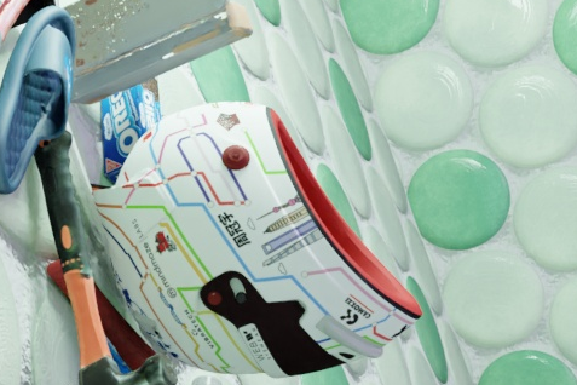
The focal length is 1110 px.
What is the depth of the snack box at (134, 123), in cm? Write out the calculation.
Opposite edges: (152, 80), (107, 184)
Actual span ≈ 13.6 cm
Span in pixels = √((152 − 107)² + (184 − 80)²) = 113 px
Distance = focal length × actual span / span in pixels = 1110 × 13.6 / 113 = 133.6 cm
